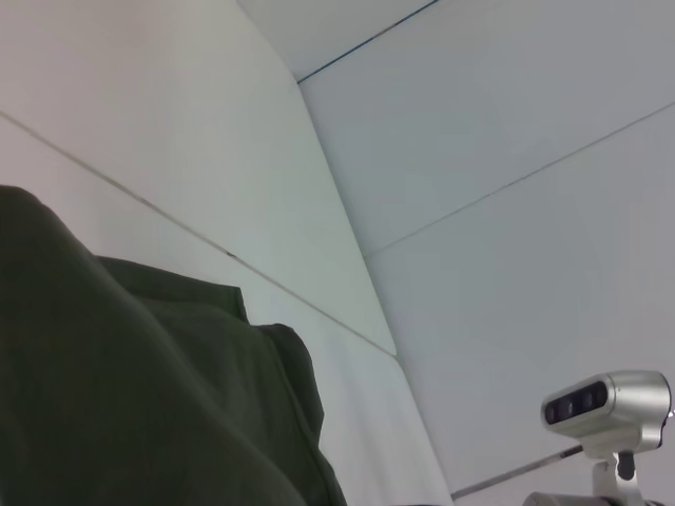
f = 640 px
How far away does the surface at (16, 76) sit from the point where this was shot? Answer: Its depth is about 376 millimetres.
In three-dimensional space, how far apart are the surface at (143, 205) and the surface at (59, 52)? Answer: Close to 115 millimetres.
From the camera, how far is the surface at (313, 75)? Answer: Approximately 1188 millimetres.
